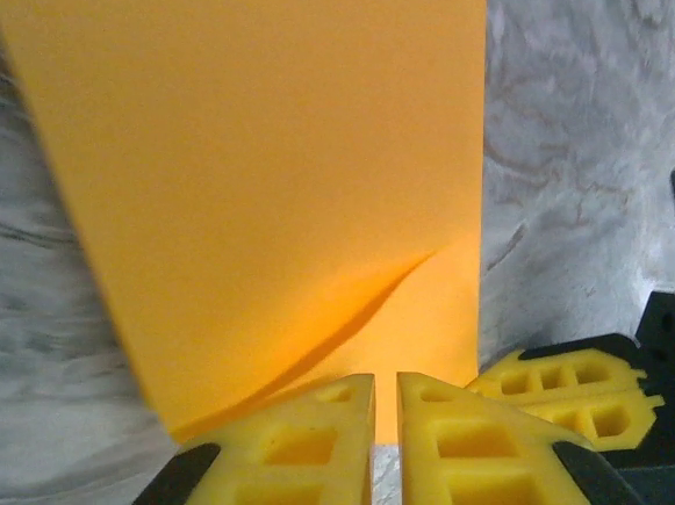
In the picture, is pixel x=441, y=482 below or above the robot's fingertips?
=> below
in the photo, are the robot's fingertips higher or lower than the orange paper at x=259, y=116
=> lower
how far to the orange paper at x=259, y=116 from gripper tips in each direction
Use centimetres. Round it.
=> 2 left, 5 up, 2 forward
